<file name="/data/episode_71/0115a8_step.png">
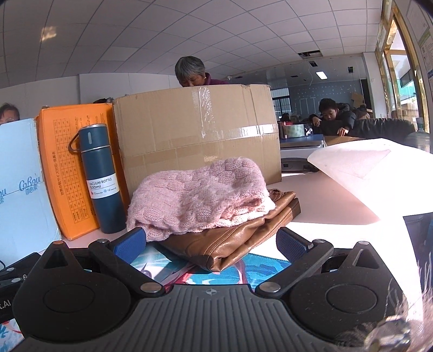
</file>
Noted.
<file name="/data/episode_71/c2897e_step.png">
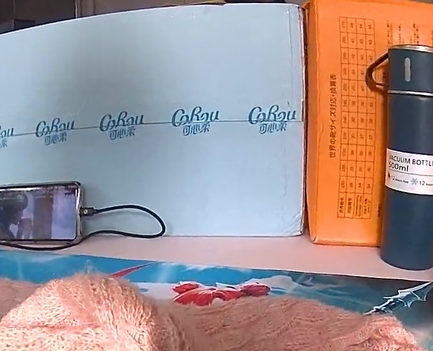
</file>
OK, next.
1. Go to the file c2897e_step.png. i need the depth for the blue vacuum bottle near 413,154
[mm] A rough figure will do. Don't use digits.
Three hundred ninety-seven millimetres
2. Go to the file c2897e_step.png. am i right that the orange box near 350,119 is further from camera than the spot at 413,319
Yes
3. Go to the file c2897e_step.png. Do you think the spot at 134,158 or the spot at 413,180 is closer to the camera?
The spot at 413,180
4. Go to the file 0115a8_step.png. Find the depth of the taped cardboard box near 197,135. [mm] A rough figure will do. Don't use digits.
Four hundred sixty-two millimetres
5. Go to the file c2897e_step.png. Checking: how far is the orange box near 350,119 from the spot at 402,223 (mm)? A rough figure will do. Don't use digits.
One hundred twenty-six millimetres
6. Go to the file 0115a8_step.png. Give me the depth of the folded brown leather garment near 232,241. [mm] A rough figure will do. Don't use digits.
Two hundred thirty-five millimetres
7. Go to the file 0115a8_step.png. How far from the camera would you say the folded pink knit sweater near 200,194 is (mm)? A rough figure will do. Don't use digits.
Two hundred ninety-six millimetres
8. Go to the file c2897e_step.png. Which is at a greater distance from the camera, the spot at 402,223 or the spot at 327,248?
The spot at 327,248
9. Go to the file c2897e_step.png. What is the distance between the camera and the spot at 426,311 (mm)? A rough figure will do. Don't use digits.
Three hundred fifteen millimetres
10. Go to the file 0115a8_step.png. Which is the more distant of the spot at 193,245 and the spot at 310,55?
The spot at 310,55
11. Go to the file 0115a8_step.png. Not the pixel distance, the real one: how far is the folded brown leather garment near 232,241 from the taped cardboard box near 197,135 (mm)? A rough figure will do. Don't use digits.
Two hundred ninety-four millimetres
